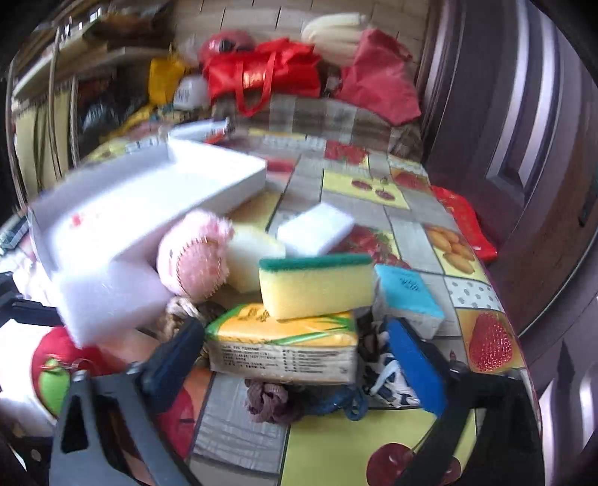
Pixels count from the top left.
> What size is the yellow-green sponge along its longest edge, in centimeters?
5.6 cm.
> will need to grip the yellow-green sponge, how wide is it
I need it in centimeters.
2.8 cm.
> Ranking the yellow tissue pack at (247,343) and the white foam block at (312,233) by distance from the camera, which comes out farther?
The white foam block.
> Length of the straight line joining the white foam block at (312,233) and the yellow-green sponge at (298,287), in centimeters?
12.8 cm.
> I'd like the distance from the camera to the yellow-green sponge. I need it in centimeters.
10.7 cm.
